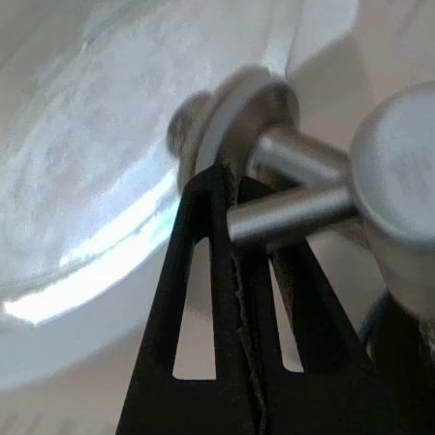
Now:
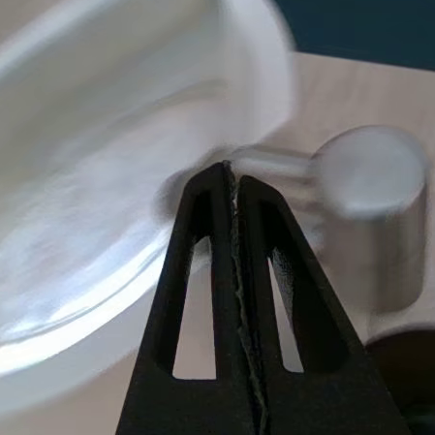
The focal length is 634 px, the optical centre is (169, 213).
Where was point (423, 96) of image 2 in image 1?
out of view
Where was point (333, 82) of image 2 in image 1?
out of view
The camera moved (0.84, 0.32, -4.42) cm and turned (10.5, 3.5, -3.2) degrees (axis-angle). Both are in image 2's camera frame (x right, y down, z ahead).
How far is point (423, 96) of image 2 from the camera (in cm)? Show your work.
In image 1: out of view, so can't triangulate
Depth by eye ≈ 46.5 cm
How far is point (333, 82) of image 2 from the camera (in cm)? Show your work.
In image 1: out of view, so can't triangulate
Depth by eye ≈ 50.1 cm
